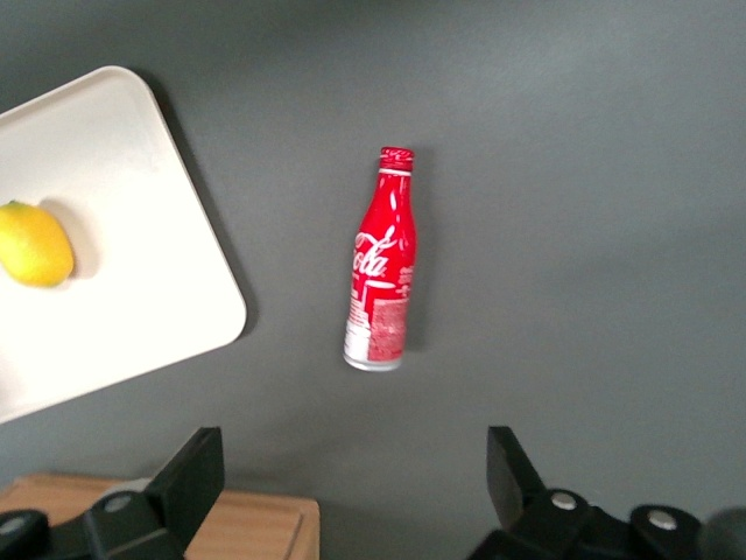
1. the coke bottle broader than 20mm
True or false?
true
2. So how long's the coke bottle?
183mm
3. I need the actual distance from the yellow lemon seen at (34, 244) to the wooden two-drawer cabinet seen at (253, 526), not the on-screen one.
325mm
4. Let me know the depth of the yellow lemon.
390mm
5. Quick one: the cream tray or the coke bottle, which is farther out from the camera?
the cream tray
